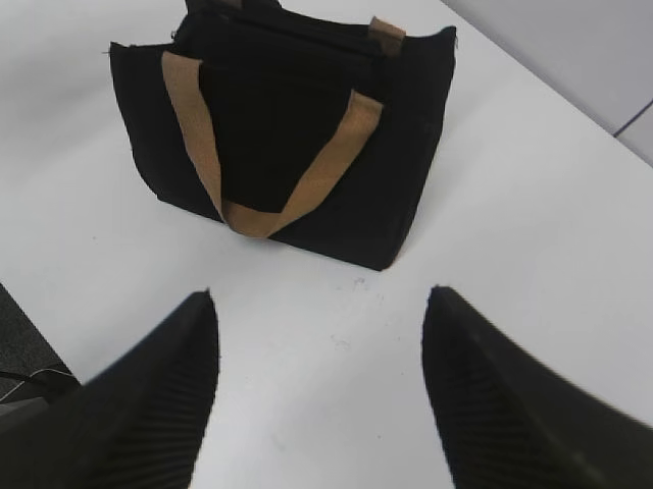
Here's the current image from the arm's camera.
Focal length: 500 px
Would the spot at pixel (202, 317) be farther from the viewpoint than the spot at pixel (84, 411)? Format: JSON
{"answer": true}
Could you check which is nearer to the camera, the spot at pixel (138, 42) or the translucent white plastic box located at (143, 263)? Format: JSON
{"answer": null}
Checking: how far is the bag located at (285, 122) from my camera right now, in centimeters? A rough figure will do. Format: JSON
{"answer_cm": 36}
